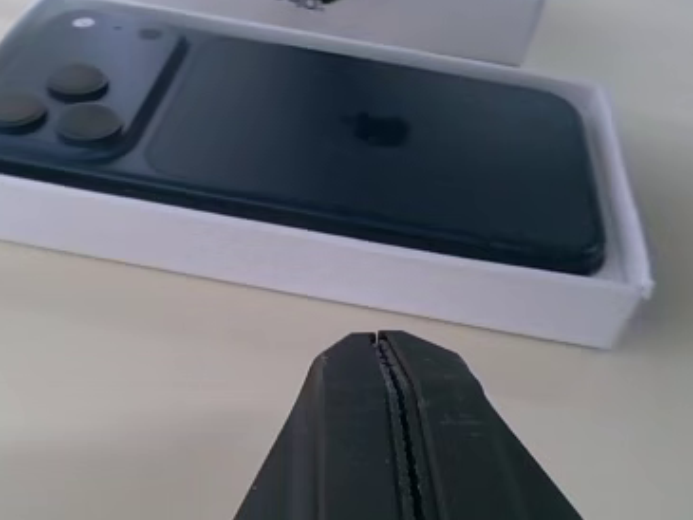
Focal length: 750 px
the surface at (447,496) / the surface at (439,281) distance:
0.11 meters
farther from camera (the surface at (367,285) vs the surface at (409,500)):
the surface at (367,285)
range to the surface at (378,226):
0.17 meters
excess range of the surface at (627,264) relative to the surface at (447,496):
0.12 meters
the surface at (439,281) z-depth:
0.17 meters
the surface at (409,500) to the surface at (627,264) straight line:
0.13 meters
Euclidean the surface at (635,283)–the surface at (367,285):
0.06 meters
